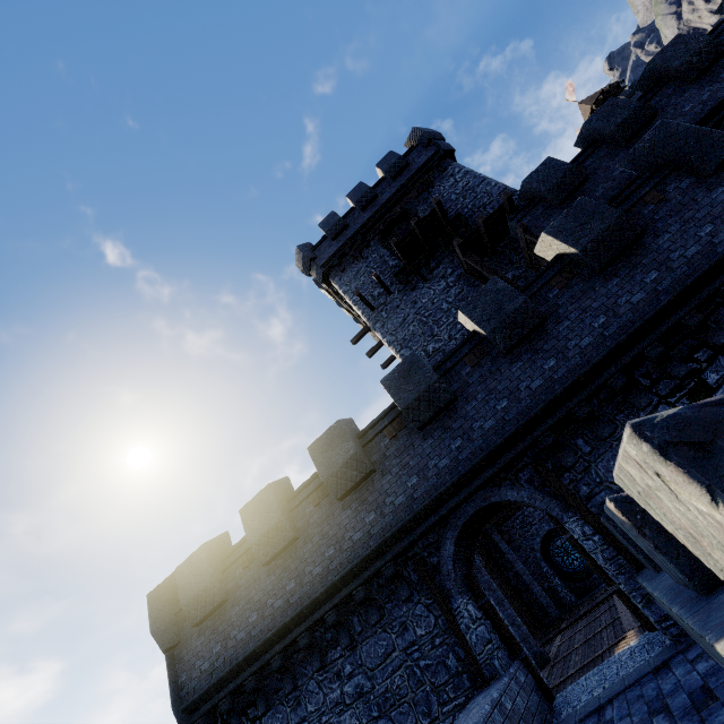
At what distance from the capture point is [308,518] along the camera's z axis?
10500mm

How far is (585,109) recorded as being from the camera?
6322cm

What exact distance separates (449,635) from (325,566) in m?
3.40

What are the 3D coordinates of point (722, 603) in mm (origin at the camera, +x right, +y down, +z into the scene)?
(2741, 1837, 2754)

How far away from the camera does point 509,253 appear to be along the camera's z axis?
16.4 m

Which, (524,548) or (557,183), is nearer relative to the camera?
(557,183)

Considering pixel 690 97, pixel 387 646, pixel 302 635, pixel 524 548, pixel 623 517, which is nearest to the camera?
pixel 623 517

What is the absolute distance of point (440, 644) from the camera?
26.6ft

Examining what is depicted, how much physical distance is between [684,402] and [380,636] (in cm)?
868

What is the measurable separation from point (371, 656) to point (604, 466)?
702cm

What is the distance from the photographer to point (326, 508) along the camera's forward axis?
1034cm

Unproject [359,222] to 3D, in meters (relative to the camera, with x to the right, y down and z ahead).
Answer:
(-0.17, -8.50, 22.02)

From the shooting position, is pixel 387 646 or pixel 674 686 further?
pixel 387 646

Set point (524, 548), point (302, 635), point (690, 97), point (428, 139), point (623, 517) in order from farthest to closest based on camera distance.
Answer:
1. point (524, 548)
2. point (428, 139)
3. point (690, 97)
4. point (302, 635)
5. point (623, 517)

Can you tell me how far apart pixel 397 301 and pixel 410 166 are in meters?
9.11

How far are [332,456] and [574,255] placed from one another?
27.5 ft

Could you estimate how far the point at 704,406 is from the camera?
1315 millimetres

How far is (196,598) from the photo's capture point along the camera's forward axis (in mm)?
10805

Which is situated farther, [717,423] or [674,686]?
[674,686]

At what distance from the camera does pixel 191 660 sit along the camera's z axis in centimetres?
1060

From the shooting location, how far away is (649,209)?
9.05 meters

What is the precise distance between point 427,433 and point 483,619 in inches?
170

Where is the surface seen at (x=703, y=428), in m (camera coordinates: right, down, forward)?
(1.21, 0.23, 1.29)
